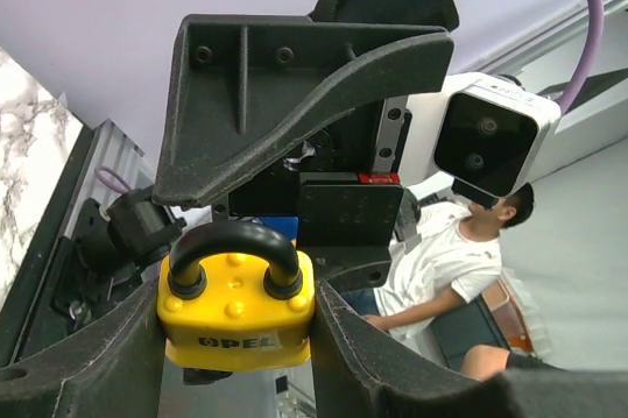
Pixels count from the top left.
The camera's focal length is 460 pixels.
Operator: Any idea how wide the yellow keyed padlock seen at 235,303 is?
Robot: roughly 42 mm
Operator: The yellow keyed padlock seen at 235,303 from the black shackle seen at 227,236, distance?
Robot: roughly 23 mm
